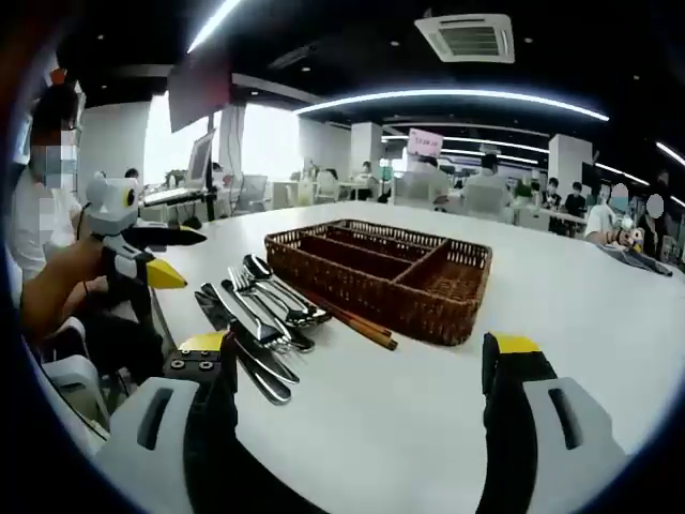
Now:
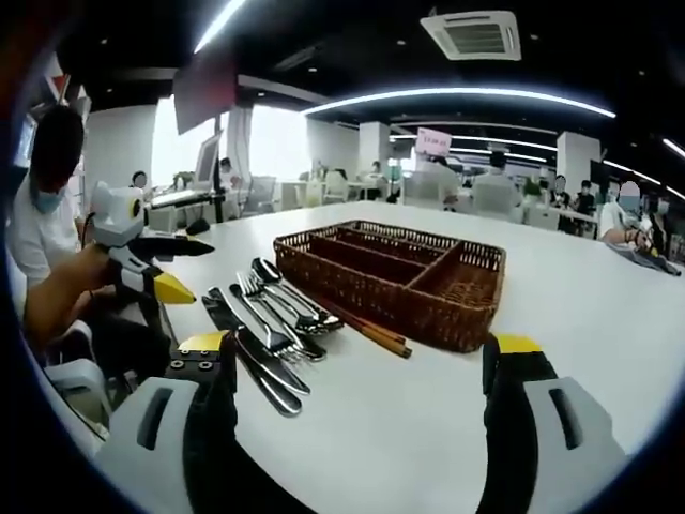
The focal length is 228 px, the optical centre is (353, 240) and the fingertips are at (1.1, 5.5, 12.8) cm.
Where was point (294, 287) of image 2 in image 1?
[284, 282]
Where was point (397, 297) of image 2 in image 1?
[384, 291]
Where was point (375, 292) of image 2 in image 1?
[362, 287]
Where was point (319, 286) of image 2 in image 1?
[308, 281]
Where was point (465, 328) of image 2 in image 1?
[449, 321]
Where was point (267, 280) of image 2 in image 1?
[258, 276]
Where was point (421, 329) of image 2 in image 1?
[406, 323]
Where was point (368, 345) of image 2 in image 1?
[355, 337]
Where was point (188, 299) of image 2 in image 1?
[180, 283]
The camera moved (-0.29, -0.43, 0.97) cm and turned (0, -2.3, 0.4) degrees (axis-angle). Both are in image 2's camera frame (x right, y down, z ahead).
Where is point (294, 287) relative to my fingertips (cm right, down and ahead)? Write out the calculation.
Same point in image 1: (284, 282)
Lens distortion: small
Corrected for the turn = (284, 282) rotated by (0, 2.3, -0.4) degrees = (294, 282)
Disparity in y = 282 - 287 = -5 px, too small to triangulate
Depth by eye ≈ 33.2 cm
Right of the camera ≈ -8.9 cm
Down from the camera ≈ 7.2 cm
From the fingertips = (right, down, depth) - fingertips = (-8.9, 7.2, 33.2) - (1.1, 5.5, 12.8) = (-10.0, 1.7, 20.4) cm
Between the fingers? no
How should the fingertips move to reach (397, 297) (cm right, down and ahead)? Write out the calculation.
Same point in image 1: (384, 291)
Lens distortion: small
Corrected for the turn = (384, 291) rotated by (0, 2.3, -0.4) degrees = (394, 291)
Disparity in y = 291 - 297 = -6 px, too small to triangulate
Depth by eye ≈ 23.2 cm
Right of the camera ≈ 4.7 cm
Down from the camera ≈ 6.0 cm
From the fingertips = (right, down, depth) - fingertips = (4.7, 6.0, 23.2) - (1.1, 5.5, 12.8) = (3.6, 0.5, 10.4) cm
Between the fingers? no
